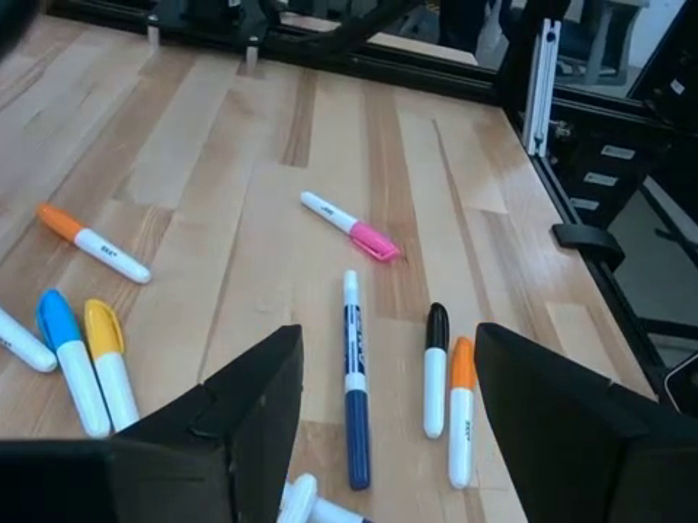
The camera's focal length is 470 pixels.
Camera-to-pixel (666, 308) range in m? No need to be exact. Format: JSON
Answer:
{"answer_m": 1.7}
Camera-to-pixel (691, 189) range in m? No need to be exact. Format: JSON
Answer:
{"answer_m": 2.3}
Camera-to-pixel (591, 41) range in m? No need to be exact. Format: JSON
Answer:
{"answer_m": 2.1}
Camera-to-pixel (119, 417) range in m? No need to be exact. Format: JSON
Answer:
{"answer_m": 0.2}
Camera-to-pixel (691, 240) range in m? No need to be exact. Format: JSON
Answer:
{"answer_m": 2.1}
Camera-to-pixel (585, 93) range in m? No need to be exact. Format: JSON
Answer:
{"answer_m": 0.6}
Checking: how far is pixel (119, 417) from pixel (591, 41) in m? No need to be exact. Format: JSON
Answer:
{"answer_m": 2.4}
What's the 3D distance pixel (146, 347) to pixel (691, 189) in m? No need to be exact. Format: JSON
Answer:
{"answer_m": 2.7}
